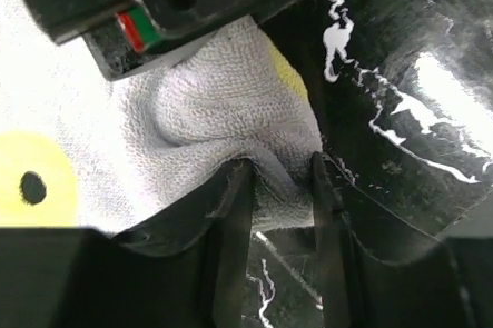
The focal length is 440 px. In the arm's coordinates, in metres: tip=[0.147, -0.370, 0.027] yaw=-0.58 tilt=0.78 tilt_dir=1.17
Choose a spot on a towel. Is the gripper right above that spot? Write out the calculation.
Towel: pixel (42, 143)
Where the gripper would land: (282, 164)
Offset right in the picture ~ -0.102 m
Offset up in the picture ~ 0.000 m
Picture right, in the arm's axes = (cos(yaw), sin(yaw)) = (cos(-0.58), sin(-0.58)) = (0.836, -0.548)
Picture up, in the arm's axes = (-sin(yaw), cos(yaw)) = (0.548, 0.836)
Move = offset right * picture right + offset up * picture up = -0.102 * (0.836, -0.548) + 0.000 * (0.548, 0.836) = (-0.085, 0.056) m
Target = tip + move = (0.147, -0.370) + (-0.085, 0.056) = (0.062, -0.314) m
Distance to move = sqrt((-0.085)**2 + 0.056**2) = 0.102 m
Lined up (within 0.02 m)? 0.102 >= 0.02, so no
